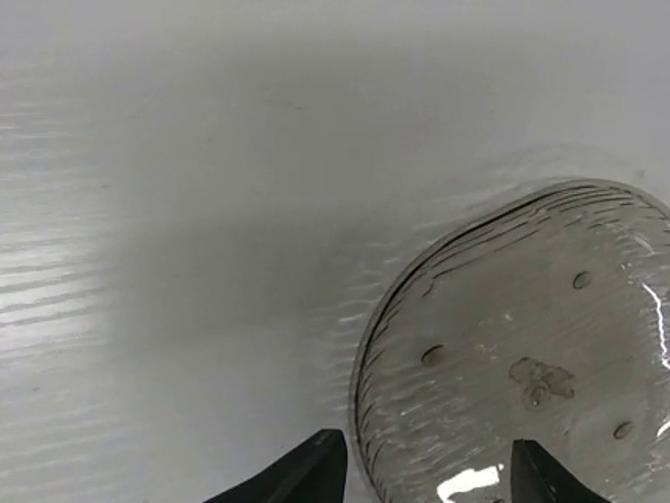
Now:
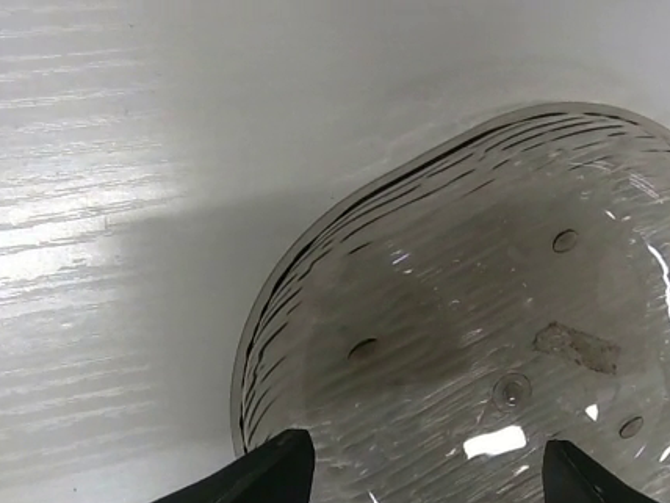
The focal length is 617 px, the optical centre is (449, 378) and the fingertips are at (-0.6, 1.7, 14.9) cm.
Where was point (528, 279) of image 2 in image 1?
[553, 308]
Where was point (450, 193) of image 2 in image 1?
[507, 238]
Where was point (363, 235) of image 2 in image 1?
[446, 264]
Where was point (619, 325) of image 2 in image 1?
[616, 347]
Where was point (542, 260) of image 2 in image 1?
[564, 294]
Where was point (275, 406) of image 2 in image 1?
[370, 392]
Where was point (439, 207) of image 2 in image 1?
[498, 248]
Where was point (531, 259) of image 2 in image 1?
[557, 292]
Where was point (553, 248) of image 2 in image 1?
[573, 285]
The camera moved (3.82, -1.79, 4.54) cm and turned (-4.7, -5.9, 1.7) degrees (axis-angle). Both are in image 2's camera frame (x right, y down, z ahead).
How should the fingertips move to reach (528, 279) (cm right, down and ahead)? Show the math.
In image 1: (553, 308)
Lens distortion: small
Without the rotation = (553, 308) rotated by (4.7, 5.9, -1.7) degrees = (619, 250)
Shift in x = 619 - 528 = 91 px
Pixels from centre = 619 - 449 = 170 px
Depth = (focal length · move right - pixels from centre · move ahead) / shift = (617 · 3.82 - 170 · 4.54) / 91 = (2356.94 - 771.8) / 91 = 1585.14 / 91 = 17.4 cm
Right of the camera = (x - centre x) · depth / focal length = (528 - 449) · 17.4 / 617 = 2.2 cm
Down from the camera = (y - centre y) · depth / focal length = (279 - 378) · 17.4 / 617 = -2.8 cm
From the fingertips = (right, down, depth) - fingertips = (2.2, -2.8, 17.4) - (-0.6, 1.7, 14.9) = (2.8, -4.5, 2.5) cm
Between the fingers? no
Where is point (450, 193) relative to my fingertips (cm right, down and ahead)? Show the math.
In image 1: (507, 238)
Lens distortion: small
Without the rotation = (507, 238) rotated by (4.7, 5.9, -1.7) degrees = (569, 178)
Shift in x = 569 - 450 = 119 px
Pixels from centre = 569 - 449 = 120 px
Depth = (focal length · move right - pixels from centre · move ahead) / shift = (617 · 3.82 - 120 · 4.54) / 119 = (2356.94 - 544.8) / 119 = 1812.14 / 119 = 15.2 cm
Right of the camera = (x - centre x) · depth / focal length = (450 - 449) · 15.2 / 617 = 0.0 cm
Down from the camera = (y - centre y) · depth / focal length = (193 - 378) · 15.2 / 617 = -4.6 cm
From the fingertips = (right, down, depth) - fingertips = (0.0, -4.6, 15.2) - (-0.6, 1.7, 14.9) = (0.6, -6.3, 0.3) cm
Between the fingers? no
